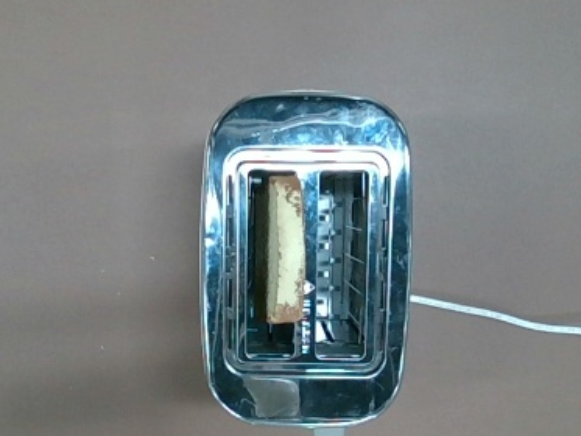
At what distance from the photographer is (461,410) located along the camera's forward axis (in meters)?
0.632

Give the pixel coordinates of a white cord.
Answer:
(566, 330)

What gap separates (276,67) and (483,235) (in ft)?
0.893

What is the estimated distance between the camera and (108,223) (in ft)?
2.016

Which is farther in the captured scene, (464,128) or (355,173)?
(464,128)

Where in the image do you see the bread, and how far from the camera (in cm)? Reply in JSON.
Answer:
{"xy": [285, 245], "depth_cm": 40.5}

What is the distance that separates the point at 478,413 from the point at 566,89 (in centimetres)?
34.4

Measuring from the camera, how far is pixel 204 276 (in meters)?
0.443

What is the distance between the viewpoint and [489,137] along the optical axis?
0.629 meters

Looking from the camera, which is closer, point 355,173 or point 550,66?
point 355,173

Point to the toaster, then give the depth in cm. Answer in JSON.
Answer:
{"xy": [307, 284], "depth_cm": 43.0}

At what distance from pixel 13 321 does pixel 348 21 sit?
1.521 ft

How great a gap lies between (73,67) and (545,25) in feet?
1.564

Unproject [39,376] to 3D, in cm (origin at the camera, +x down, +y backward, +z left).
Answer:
(16.8, -61.4, 26.6)

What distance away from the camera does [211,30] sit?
616 millimetres

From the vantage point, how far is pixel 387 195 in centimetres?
44.5

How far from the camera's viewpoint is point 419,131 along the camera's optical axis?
62.6 centimetres

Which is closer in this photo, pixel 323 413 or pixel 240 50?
pixel 323 413

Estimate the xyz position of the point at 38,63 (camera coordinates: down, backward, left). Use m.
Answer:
(-0.157, -0.609, 0.257)

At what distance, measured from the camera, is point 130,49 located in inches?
24.13
